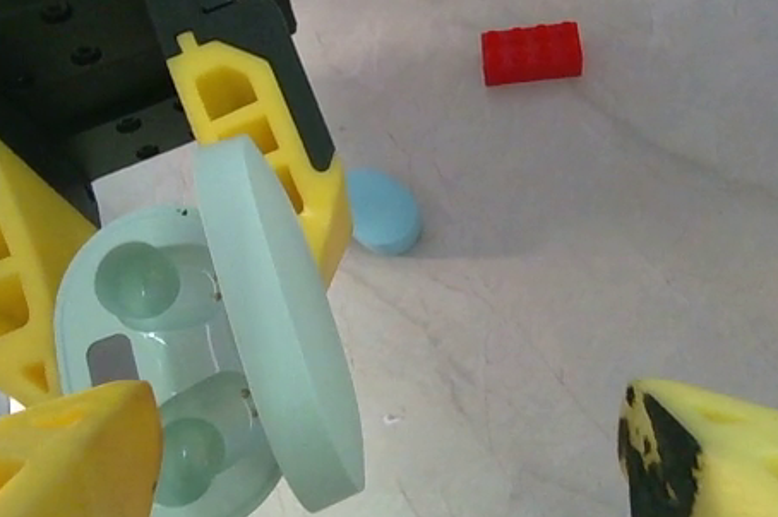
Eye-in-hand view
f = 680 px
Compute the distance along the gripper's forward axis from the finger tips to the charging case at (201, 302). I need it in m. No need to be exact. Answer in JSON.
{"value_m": 0.03}
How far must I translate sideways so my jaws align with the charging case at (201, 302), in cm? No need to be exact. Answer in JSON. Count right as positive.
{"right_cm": -3}
